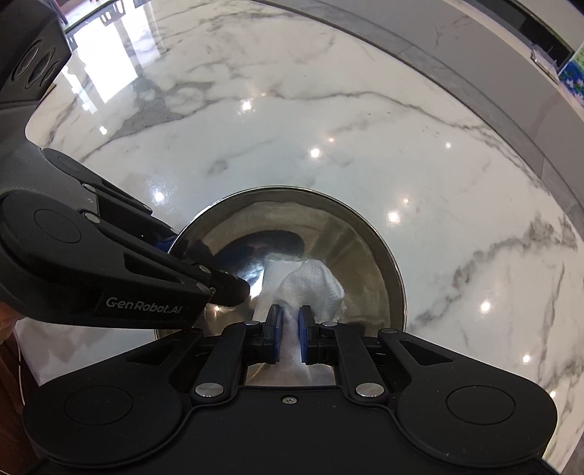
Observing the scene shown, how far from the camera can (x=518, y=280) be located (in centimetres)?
20.6

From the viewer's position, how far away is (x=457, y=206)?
0.740ft

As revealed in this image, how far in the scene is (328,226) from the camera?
0.148 meters

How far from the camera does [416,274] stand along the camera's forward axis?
206mm

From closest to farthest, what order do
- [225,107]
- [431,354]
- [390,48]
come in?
[431,354], [225,107], [390,48]

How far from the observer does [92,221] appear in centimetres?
8.5

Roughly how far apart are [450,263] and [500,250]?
0.072 meters

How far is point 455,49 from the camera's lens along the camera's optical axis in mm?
778

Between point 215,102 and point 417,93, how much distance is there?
9.29 inches

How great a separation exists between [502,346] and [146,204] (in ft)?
1.165

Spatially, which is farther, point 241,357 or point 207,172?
point 207,172

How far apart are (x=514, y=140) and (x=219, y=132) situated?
1193 millimetres

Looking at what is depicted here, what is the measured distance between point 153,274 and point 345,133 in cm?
21.9

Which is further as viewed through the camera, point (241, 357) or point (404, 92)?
point (404, 92)

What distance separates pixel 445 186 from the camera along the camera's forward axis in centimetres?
23.1

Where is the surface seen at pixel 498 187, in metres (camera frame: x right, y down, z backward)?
(0.232, -0.066, -0.236)

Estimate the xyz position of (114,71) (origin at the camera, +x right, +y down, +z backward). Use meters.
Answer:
(-0.260, -0.256, -0.277)

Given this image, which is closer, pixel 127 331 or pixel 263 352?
pixel 263 352

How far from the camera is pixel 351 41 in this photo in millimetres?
295

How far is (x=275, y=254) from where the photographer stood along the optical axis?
0.508 feet

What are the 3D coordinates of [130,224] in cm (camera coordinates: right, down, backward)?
(-9.0, -1.2, -13.5)

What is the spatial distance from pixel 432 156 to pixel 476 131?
101 millimetres

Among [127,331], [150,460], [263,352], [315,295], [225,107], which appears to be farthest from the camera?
[225,107]
